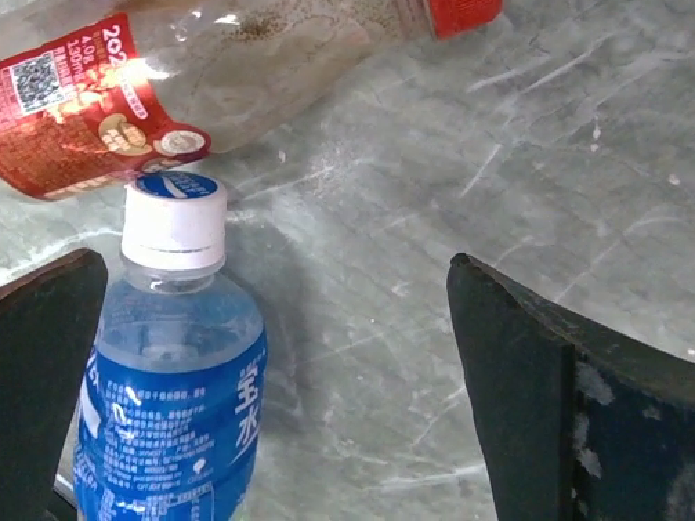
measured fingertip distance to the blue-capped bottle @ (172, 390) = 0.05 m
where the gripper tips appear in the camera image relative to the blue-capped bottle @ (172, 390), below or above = above
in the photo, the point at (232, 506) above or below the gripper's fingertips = below
